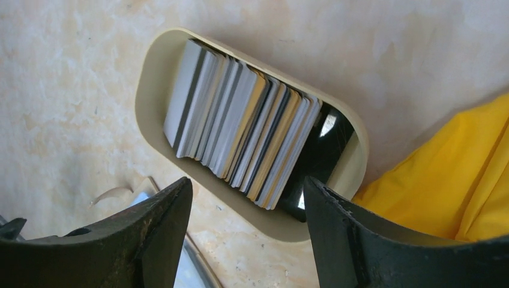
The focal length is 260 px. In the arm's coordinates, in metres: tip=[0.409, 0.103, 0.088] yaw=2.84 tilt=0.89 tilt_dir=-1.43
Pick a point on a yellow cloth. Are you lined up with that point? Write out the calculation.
Yellow cloth: at (440, 195)
Spot straight below the gripper: (274, 170)
Gap right in the image ≈ 0.101 m
Gap up in the image ≈ -0.008 m
Image right, in the arm's axes = (cos(yaw), sin(yaw)) = (cos(2.84), sin(2.84)) = (-0.955, 0.297)
Image up, in the arm's axes = (-sin(yaw), cos(yaw)) = (-0.297, -0.955)
Move = gap right × image right + gap up × image up = 0.101 × (-0.955, 0.297) + (-0.008) × (-0.297, -0.955) = (-0.094, 0.038) m
New position = tip + move = (0.409, 0.103) + (-0.094, 0.038) = (0.315, 0.141) m
Distance to move = √((-0.094)² + 0.038²) = 0.101 m
Lined up (within 0.02 m)? 0.101 ≥ 0.02, so no
